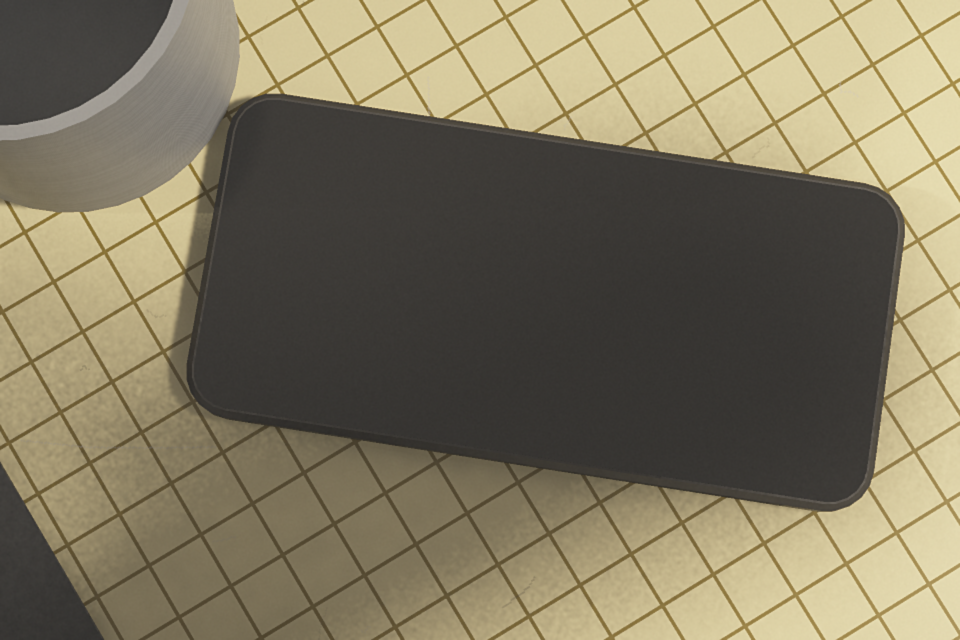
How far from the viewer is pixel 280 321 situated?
18.61 inches

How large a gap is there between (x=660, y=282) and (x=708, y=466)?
0.043 m

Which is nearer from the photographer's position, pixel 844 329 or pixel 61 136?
pixel 61 136

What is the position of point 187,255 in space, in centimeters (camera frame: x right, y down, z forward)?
(-6.8, -1.5, 48.3)

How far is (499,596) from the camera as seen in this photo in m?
0.473

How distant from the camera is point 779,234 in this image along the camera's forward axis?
0.476 metres

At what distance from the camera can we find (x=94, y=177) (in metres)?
0.453

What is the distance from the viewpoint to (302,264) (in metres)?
0.475

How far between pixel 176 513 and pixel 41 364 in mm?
47

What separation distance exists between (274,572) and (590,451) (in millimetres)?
77

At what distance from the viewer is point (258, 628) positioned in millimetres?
471

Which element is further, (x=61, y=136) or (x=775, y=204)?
(x=775, y=204)

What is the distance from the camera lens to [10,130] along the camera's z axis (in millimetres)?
409

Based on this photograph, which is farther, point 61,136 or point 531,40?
point 531,40

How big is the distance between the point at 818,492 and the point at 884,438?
2.3 cm

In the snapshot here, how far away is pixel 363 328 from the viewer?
1.550ft

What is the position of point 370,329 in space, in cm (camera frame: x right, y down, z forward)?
(-2.5, 0.2, 47.3)

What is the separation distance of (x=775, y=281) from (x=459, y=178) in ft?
0.250

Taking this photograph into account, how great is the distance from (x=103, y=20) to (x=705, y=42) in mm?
142

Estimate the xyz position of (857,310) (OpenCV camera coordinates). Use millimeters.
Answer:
(86, -2, 474)

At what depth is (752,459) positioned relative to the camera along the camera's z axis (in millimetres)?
469
